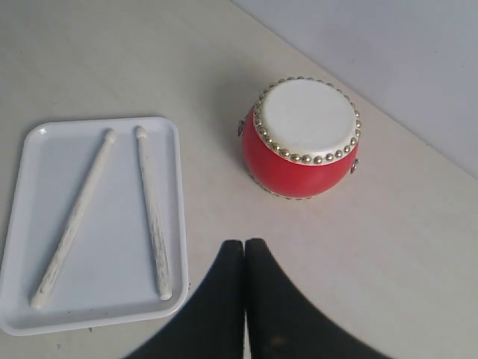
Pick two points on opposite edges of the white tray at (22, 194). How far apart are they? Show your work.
Real size ≈ 26.3 cm
Edge pixels: (82, 120), (96, 327)
Apparent size = √((96 − 82)² + (327 − 120)²) = 207 px
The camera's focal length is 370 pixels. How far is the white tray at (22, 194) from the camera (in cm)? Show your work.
Distance from the camera = focal length × real size ÷ apparent size = 370 × 26.3 ÷ 207 = 47.0 cm
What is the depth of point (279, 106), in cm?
41.2
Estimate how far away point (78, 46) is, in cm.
58.2
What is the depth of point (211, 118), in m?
0.532
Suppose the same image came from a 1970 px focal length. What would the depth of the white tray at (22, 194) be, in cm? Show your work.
Distance from the camera = focal length × real size ÷ apparent size = 1970 × 26.3 ÷ 207 = 250.3 cm
